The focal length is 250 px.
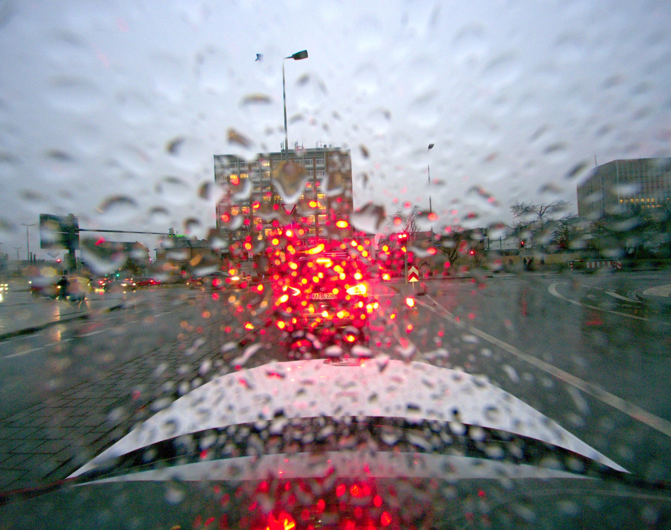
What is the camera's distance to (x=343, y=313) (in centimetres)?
478

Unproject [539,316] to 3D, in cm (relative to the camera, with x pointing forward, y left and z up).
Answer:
(680, -540, -141)

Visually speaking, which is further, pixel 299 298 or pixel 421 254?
pixel 421 254

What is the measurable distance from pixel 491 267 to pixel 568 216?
550 inches

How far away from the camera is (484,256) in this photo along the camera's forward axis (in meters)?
54.1

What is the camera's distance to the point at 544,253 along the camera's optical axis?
4639 centimetres

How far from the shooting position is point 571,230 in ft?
136

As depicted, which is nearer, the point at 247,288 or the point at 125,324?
the point at 125,324

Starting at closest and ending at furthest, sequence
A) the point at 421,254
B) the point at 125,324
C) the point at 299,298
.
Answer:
the point at 299,298, the point at 125,324, the point at 421,254

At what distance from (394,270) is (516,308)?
18.1ft

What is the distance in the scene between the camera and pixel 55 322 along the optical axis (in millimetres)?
8386

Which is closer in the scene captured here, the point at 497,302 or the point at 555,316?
the point at 555,316

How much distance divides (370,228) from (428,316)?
21.3 feet

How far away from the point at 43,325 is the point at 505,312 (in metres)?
14.4

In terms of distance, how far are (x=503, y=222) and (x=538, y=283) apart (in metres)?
38.9

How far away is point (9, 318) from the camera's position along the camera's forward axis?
1067 centimetres

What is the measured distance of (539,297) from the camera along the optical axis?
32.2 ft

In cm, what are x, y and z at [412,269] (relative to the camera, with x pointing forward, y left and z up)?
(1245, -357, -31)

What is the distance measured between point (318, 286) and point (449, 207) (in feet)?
30.8

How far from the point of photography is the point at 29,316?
35.7 ft

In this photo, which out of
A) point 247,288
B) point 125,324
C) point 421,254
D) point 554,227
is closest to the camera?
point 125,324

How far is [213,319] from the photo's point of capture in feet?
23.8

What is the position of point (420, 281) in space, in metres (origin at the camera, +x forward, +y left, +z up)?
(12.37, -3.93, -0.90)
